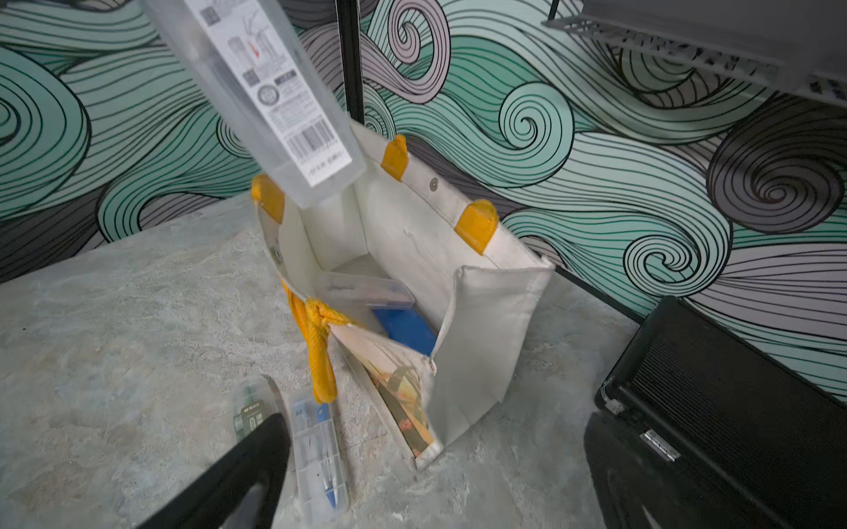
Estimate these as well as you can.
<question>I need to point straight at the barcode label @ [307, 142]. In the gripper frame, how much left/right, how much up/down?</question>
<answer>6.1 cm to the left and 7.2 cm up</answer>
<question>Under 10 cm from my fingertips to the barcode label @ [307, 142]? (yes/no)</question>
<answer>no</answer>
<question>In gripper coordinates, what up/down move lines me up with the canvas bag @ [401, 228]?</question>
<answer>3.4 cm down</answer>
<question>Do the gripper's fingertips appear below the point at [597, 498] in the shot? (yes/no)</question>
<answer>no</answer>
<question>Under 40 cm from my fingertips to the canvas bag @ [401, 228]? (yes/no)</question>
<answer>yes</answer>
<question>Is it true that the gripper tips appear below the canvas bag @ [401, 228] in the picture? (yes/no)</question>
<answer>yes</answer>
